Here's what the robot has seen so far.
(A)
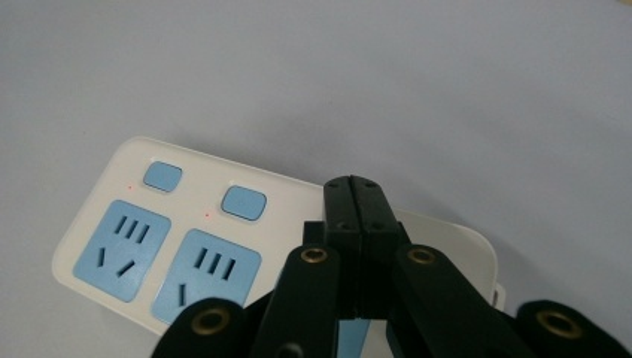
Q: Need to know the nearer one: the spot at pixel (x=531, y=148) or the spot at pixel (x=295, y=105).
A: The spot at pixel (x=531, y=148) is nearer.
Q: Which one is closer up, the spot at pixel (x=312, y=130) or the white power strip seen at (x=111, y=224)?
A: The nearer one is the white power strip seen at (x=111, y=224).
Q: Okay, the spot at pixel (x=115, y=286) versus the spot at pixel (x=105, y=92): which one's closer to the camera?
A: The spot at pixel (x=115, y=286), I think.
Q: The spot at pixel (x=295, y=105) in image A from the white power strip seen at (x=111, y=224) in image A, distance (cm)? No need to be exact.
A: Just about 10 cm.
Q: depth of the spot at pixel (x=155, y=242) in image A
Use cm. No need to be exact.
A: Around 13 cm.
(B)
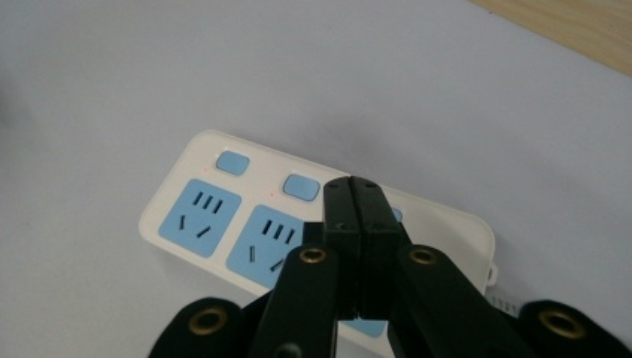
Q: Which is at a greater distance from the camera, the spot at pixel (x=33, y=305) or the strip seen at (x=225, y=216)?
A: The spot at pixel (x=33, y=305) is the more distant one.
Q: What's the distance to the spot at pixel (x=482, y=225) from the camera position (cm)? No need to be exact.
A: Looks like 15 cm.
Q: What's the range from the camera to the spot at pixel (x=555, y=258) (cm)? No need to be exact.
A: The spot at pixel (x=555, y=258) sits about 16 cm away.
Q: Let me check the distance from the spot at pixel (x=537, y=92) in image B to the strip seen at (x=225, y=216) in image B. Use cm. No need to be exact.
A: Best guess: 20 cm.
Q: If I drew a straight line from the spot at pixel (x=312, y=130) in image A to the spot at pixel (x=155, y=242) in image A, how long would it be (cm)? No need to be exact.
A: roughly 9 cm
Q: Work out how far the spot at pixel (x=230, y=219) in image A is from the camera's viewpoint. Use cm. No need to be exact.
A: Somewhere near 13 cm.
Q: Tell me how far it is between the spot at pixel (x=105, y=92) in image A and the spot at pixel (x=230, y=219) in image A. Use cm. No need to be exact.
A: Approximately 15 cm.
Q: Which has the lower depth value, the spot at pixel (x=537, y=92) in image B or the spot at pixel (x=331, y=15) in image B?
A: I'd say the spot at pixel (x=537, y=92) in image B.
